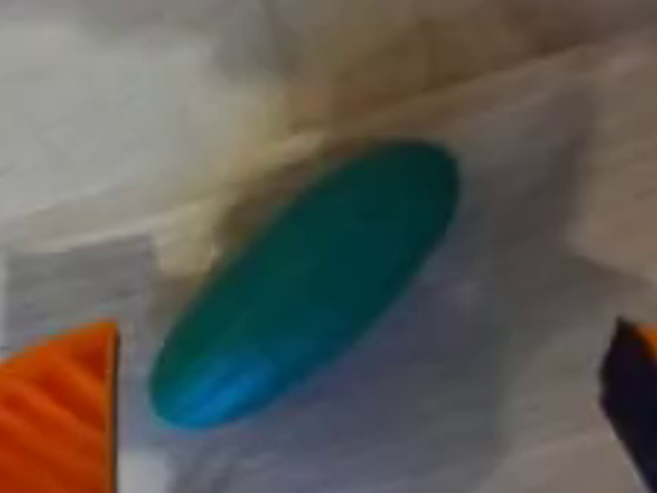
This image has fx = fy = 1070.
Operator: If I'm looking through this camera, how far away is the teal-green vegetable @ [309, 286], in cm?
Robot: 23.7 centimetres.
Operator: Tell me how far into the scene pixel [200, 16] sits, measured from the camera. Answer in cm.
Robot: 25.9 centimetres.
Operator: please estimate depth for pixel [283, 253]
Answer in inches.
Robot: 9.4 inches.
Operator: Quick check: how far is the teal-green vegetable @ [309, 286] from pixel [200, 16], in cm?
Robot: 7.2 centimetres.
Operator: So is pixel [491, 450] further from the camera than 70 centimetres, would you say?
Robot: No.
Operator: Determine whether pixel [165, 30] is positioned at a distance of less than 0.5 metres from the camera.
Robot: Yes.
